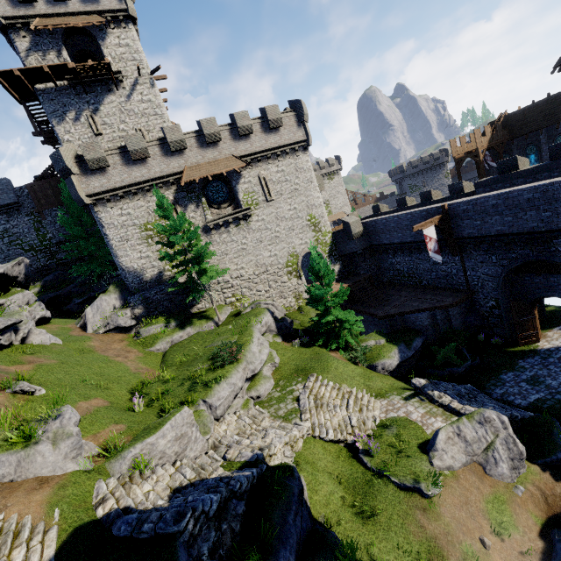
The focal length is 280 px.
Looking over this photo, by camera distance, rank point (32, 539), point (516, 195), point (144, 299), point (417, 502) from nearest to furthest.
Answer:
1. point (32, 539)
2. point (417, 502)
3. point (516, 195)
4. point (144, 299)

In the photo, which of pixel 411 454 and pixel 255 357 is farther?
pixel 255 357

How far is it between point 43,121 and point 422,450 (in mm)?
40103

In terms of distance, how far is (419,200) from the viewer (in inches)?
2731

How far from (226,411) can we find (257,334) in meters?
5.07

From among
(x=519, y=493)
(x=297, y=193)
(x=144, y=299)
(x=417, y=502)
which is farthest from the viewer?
(x=297, y=193)

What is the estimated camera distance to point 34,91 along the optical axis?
80.9 ft

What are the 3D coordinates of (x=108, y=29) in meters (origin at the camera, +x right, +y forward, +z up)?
(-15.71, 25.58, 22.90)

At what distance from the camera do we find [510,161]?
1962 centimetres

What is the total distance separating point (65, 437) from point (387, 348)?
17375mm

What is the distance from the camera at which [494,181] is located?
20.4 m

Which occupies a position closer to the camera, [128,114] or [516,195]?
[516,195]

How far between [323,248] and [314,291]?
34.3ft

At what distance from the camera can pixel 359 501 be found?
10500 mm

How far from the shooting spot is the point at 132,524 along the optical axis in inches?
250

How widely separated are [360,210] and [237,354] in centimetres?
6241

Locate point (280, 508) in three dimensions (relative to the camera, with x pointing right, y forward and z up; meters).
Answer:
(0.01, 7.83, -6.37)

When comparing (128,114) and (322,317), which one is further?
(128,114)

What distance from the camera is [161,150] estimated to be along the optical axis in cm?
2255

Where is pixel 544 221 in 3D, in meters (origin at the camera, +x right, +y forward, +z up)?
(14.79, 15.70, 3.31)

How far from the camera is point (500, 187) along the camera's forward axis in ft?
66.4

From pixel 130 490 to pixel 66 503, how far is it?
1.46 m

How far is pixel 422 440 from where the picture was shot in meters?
12.2
